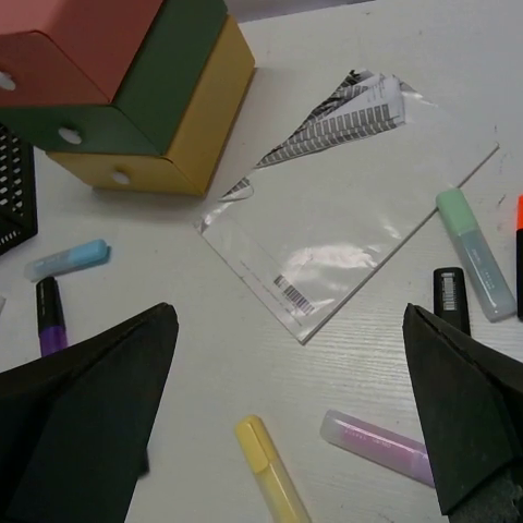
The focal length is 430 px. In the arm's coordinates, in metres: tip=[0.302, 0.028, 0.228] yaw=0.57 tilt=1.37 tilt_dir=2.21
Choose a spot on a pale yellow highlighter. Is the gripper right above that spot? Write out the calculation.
Pale yellow highlighter: pixel (287, 507)
Spot straight below the gripper: (387, 408)
Gap right in the picture ≈ -0.078 m
Gap up in the picture ≈ -0.069 m
Picture right, in the arm's axes = (cos(yaw), sin(yaw)) = (cos(0.57), sin(0.57)) = (0.842, 0.540)
Picture up, in the arm's axes = (-sin(yaw), cos(yaw)) = (-0.540, 0.842)
Move = gap right × picture right + gap up × picture up = -0.078 × (0.842, 0.540) + (-0.069) × (-0.540, 0.842) = (-0.028, -0.100) m
New position = tip + move = (0.302, 0.028) + (-0.028, -0.100) = (0.274, -0.072) m
Distance to move = √((-0.028)² + (-0.100)²) = 0.104 m
Lined up (within 0.02 m)? 0.104 ≥ 0.02, so no
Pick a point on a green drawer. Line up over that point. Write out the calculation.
Green drawer: pixel (138, 124)
Spot straight below the gripper: (387, 408)
Gap right in the picture ≈ -0.186 m
Gap up in the picture ≈ 0.234 m
Picture right, in the arm's axes = (cos(yaw), sin(yaw)) = (cos(0.57), sin(0.57)) = (0.842, 0.540)
Picture up, in the arm's axes = (-sin(yaw), cos(yaw)) = (-0.540, 0.842)
Move = gap right × picture right + gap up × picture up = -0.186 × (0.842, 0.540) + 0.234 × (-0.540, 0.842) = (-0.283, 0.097) m
New position = tip + move = (0.302, 0.028) + (-0.283, 0.097) = (0.019, 0.125) m
Distance to move = √((-0.283)² + 0.097²) = 0.299 m
Lined up before moving (within 0.02 m)? 0.299 ≥ 0.02, so no
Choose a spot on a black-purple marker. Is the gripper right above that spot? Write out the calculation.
Black-purple marker: pixel (49, 307)
Spot straight below the gripper: (387, 408)
Gap right in the picture ≈ -0.366 m
Gap up in the picture ≈ 0.119 m
Picture right, in the arm's axes = (cos(yaw), sin(yaw)) = (cos(0.57), sin(0.57)) = (0.842, 0.540)
Picture up, in the arm's axes = (-sin(yaw), cos(yaw)) = (-0.540, 0.842)
Move = gap right × picture right + gap up × picture up = -0.366 × (0.842, 0.540) + 0.119 × (-0.540, 0.842) = (-0.372, -0.097) m
New position = tip + move = (0.302, 0.028) + (-0.372, -0.097) = (-0.070, -0.069) m
Distance to move = √((-0.372)² + (-0.097)²) = 0.384 m
Lined up (within 0.02 m)? 0.384 ≥ 0.02, so no
